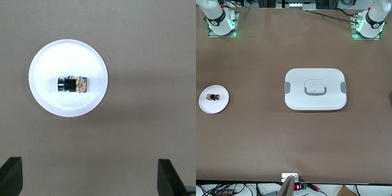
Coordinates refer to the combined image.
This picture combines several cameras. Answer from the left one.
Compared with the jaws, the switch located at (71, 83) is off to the left.
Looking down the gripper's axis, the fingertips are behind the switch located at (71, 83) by 37.4 centimetres.
